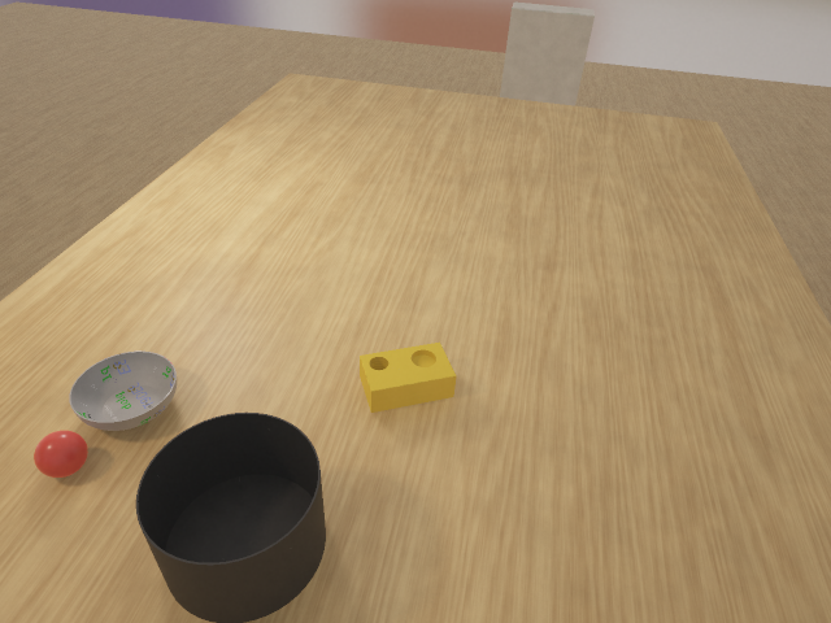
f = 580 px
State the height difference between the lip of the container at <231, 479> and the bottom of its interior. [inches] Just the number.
3.1
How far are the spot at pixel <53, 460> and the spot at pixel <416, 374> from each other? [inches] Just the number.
12.7
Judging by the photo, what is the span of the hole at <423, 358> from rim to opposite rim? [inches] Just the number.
1.0
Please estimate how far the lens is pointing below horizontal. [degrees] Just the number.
39
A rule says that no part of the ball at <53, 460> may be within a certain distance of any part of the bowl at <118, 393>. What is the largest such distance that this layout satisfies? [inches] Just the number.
0.5
